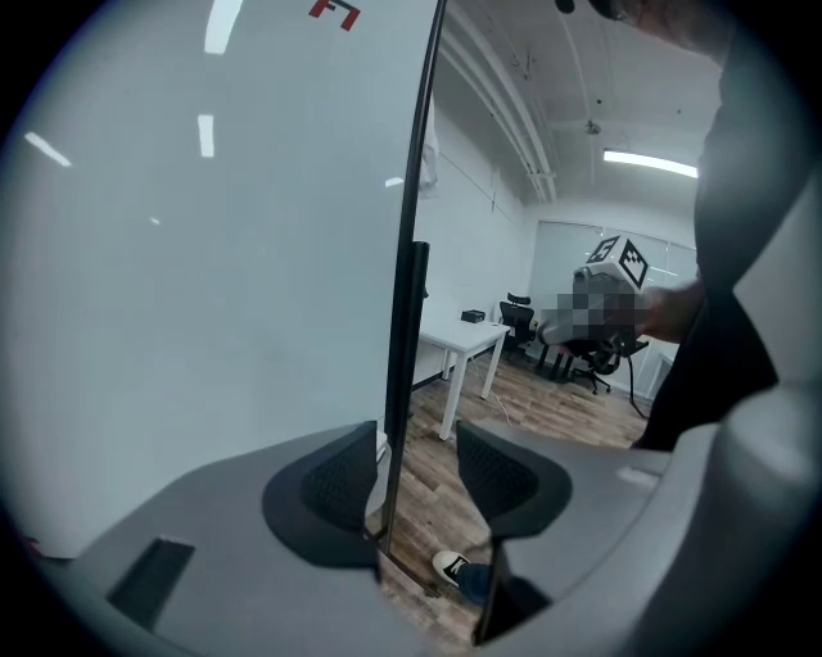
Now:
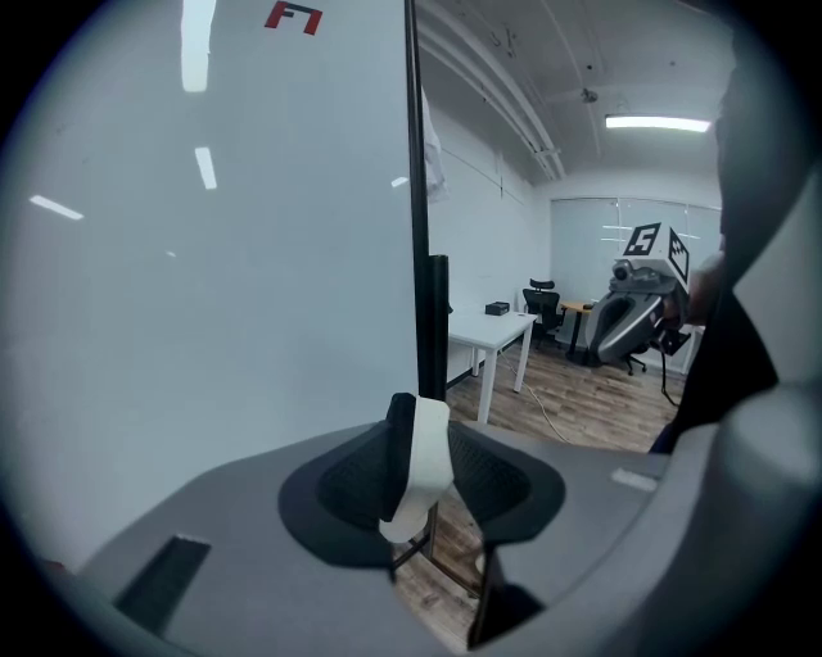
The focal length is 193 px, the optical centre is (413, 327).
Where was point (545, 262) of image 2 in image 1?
[524, 279]
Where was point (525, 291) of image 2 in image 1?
[502, 304]
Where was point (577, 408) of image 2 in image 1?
[540, 419]
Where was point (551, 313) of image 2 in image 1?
[524, 328]
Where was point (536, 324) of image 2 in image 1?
[508, 335]
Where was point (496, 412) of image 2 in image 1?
[461, 416]
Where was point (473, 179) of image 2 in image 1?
[467, 189]
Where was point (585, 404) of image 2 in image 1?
[548, 417]
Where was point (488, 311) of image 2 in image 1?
[464, 317]
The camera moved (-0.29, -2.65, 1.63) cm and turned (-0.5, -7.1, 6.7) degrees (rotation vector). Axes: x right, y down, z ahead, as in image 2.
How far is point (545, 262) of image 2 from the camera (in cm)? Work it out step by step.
In image 1: (524, 279)
Lens distortion: too large to triangulate
Depth ≈ 280.1 cm
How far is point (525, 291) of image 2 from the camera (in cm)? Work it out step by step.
In image 1: (502, 304)
Lens distortion: too large to triangulate
Depth ≈ 249.8 cm
